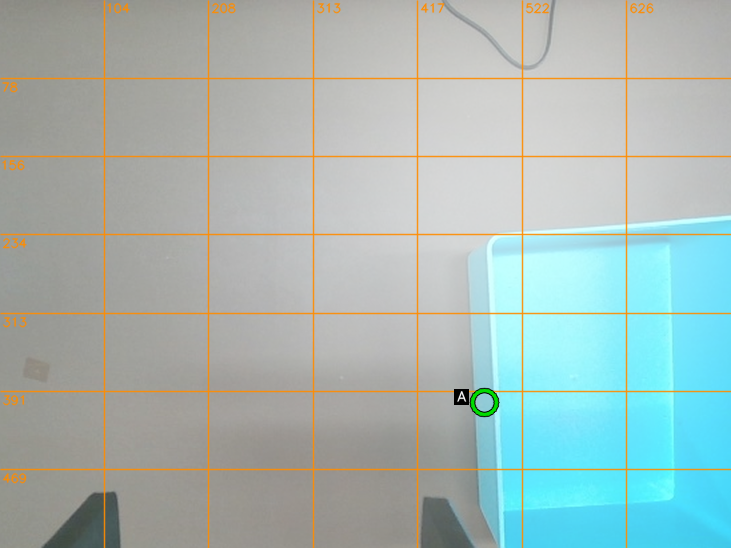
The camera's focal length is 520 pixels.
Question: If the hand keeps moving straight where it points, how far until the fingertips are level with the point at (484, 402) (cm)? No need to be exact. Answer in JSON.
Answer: {"answer_cm": 36}

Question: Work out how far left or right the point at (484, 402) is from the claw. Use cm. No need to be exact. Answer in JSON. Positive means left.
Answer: {"left_cm": -19}

